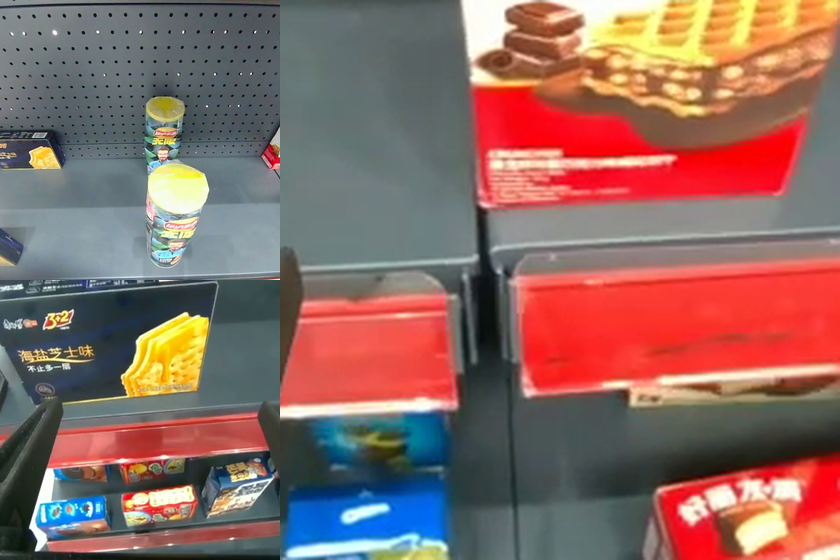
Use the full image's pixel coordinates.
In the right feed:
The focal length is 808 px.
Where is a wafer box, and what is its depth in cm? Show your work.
Position in the image: (651, 20)
Edges: (466, 33), (838, 33)
Apparent size = 838 - 466 = 372 px
True size: about 9.5 cm
Distance = focal length * true size / apparent size = 808 * 9.5 / 372 = 20.6 cm
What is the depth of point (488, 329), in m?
0.258
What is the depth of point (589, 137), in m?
0.227
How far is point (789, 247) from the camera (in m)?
0.241
